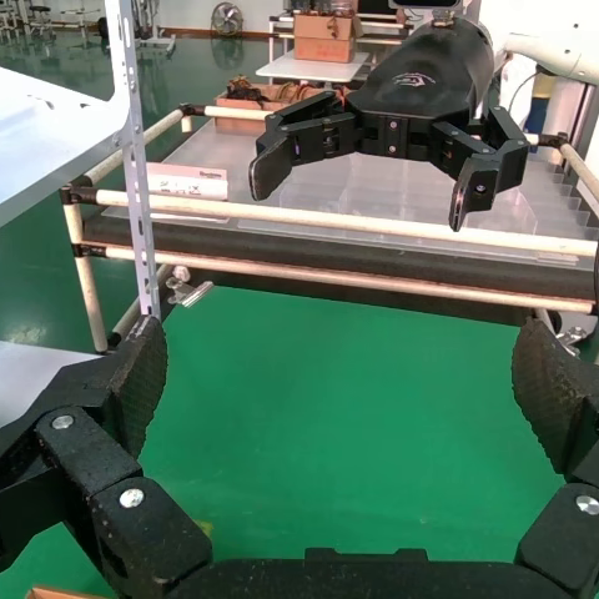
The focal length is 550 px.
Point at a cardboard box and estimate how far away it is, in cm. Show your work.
Pixel: (325, 34)
Edges: (295, 37), (355, 40)
Size in pixels = √((355 - 295)² + (40 - 37)²) = 60 px
Physical size ≈ 33.7 cm
Distance from the camera = focal length · physical size / size in pixels = 550 · 33.7 / 60 = 308.9 cm
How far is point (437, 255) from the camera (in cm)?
91.6
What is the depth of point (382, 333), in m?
0.78
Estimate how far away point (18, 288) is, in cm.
215.5
